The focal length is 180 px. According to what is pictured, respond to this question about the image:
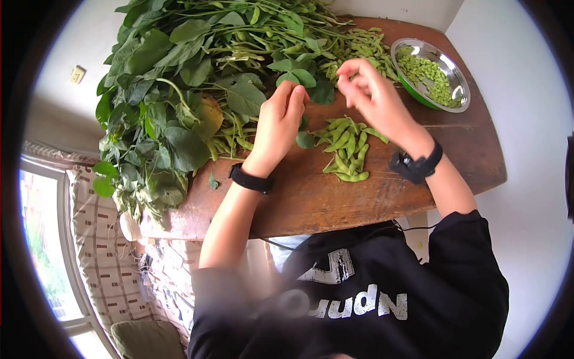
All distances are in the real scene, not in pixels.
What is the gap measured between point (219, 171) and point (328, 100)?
26.8 centimetres

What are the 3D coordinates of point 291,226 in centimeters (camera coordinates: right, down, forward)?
(-1.4, 8.6, 32.4)

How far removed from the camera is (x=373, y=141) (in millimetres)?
332

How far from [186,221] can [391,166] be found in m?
0.435

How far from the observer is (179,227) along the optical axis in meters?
0.347

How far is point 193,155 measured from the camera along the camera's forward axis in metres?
0.289

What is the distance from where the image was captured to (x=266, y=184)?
0.336m

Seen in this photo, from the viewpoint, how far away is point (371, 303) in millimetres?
170

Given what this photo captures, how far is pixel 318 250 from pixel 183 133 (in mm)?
388

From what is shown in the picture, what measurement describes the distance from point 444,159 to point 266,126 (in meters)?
0.276

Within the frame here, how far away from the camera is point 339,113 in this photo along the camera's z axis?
1.162 feet

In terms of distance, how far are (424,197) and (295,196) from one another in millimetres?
258

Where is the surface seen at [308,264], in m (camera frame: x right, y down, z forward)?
(0.022, 0.214, 0.423)

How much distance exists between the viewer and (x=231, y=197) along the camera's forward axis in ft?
0.849

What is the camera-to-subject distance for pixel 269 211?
33.0 centimetres

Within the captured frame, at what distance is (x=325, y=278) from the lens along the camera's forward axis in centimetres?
26.9

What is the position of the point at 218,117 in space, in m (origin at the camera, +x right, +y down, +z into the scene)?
(-0.151, -0.115, 0.305)
